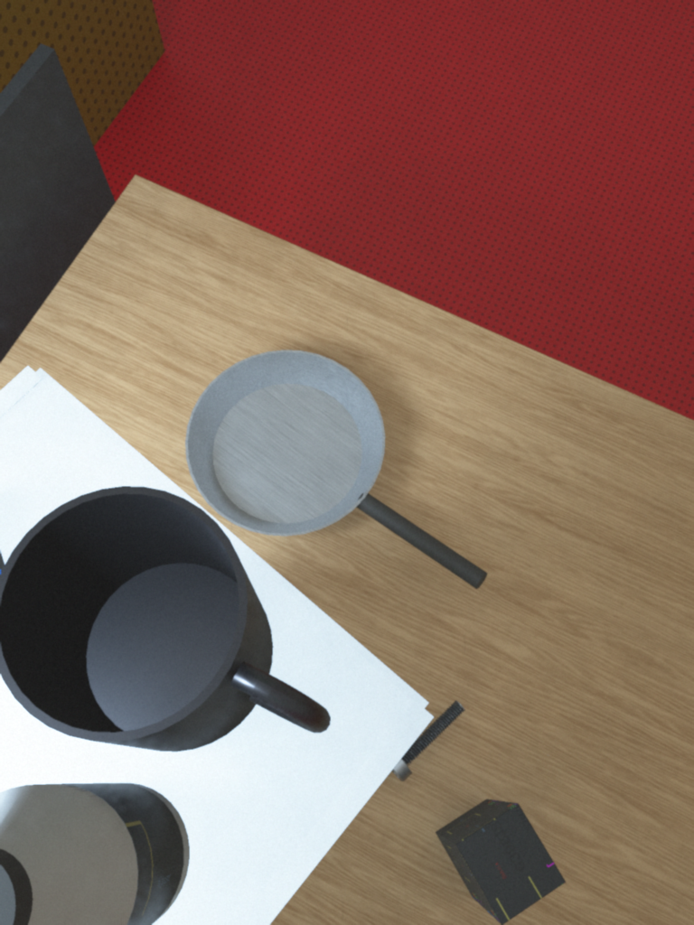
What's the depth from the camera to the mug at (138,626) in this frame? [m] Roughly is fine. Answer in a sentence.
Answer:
The estimated depth of the mug at (138,626) from the camera is 0.41 meters.
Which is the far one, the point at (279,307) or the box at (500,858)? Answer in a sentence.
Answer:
As for the point at (279,307) and the box at (500,858), the farther away is the point at (279,307).
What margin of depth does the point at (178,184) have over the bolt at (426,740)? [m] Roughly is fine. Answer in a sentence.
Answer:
The extra depth of the point at (178,184) over the bolt at (426,740) is 1.07 meters.
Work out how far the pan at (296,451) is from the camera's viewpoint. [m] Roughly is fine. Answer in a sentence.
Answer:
The camera is separated from the pan at (296,451) by 1.09 meters.
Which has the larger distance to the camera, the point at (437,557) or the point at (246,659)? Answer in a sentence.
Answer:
For the point at (437,557) versus the point at (246,659), the deeper object is the point at (437,557).
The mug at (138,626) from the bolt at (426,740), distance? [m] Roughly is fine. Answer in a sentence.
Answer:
The distance separating the mug at (138,626) and the bolt at (426,740) is roughly 0.61 meters.
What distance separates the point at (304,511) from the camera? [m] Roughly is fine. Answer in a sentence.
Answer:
From the viewpoint of this photo, the point at (304,511) is 1.06 meters away.
